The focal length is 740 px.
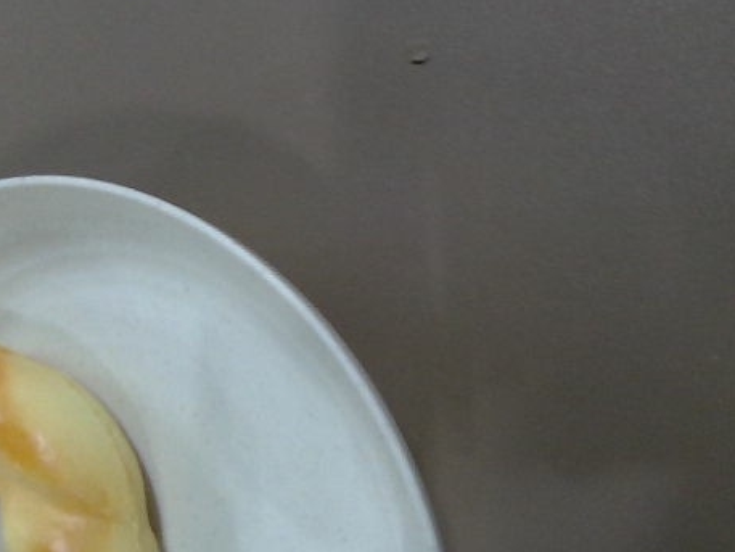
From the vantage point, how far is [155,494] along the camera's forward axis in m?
0.199

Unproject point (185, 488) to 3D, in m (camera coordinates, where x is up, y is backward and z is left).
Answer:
(-0.054, -0.194, 0.046)

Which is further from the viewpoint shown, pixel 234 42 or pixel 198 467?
pixel 234 42

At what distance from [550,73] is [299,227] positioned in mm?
81

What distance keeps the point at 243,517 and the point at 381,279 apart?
0.071 metres

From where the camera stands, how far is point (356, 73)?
205 millimetres

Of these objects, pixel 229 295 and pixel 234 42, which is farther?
pixel 234 42

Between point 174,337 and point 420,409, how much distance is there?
0.226 ft

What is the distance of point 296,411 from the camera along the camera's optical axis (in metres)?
0.176

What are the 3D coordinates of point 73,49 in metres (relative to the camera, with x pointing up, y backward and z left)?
(0.072, -0.234, 0.093)

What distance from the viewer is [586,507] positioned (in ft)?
0.637

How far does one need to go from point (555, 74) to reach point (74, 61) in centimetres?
14.9

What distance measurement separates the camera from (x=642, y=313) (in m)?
0.186

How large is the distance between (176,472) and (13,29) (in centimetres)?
15.3

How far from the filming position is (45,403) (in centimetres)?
18.8

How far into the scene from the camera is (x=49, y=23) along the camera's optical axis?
23.6cm

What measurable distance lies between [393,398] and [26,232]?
0.105 metres

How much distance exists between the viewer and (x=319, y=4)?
0.206 metres

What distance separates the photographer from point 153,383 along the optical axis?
193 millimetres

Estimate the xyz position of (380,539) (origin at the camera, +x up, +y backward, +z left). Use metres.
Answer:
(-0.058, -0.168, -0.003)

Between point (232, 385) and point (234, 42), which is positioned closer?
point (232, 385)
